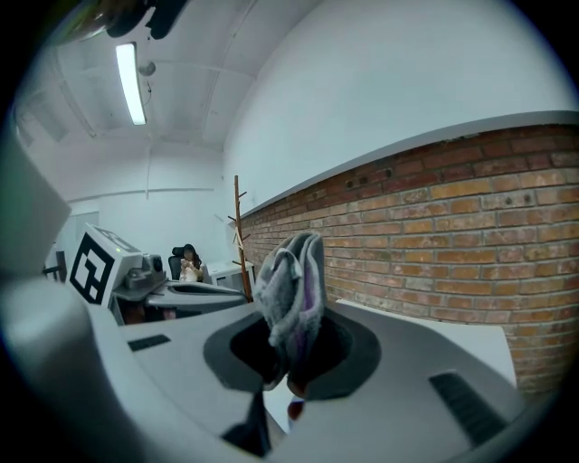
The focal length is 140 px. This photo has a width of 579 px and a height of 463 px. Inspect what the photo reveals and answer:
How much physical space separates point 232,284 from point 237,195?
2030 millimetres

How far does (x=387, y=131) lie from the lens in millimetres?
347

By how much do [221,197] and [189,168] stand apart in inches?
33.95

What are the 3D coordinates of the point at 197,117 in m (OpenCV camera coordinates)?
(-1.610, -1.912, 1.625)

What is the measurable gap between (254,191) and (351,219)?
92.9 centimetres

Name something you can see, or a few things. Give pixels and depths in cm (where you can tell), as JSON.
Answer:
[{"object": "cloth", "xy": [295, 280]}, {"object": "seated person", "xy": [189, 261], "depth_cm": 178.7}]

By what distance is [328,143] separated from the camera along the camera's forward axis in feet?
1.795

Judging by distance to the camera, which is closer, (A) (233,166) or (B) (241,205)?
(B) (241,205)

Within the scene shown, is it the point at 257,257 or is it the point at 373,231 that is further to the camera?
the point at 257,257

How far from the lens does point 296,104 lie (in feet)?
2.208

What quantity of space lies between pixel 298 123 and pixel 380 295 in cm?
101.5

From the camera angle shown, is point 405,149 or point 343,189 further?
point 343,189

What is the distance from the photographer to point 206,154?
232.4 cm

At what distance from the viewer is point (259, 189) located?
114.8cm

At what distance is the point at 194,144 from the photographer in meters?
2.174

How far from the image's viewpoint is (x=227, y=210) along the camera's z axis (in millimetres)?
2282

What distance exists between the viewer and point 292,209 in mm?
1040

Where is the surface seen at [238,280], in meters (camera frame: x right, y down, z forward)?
(-1.094, 1.007, 2.532)
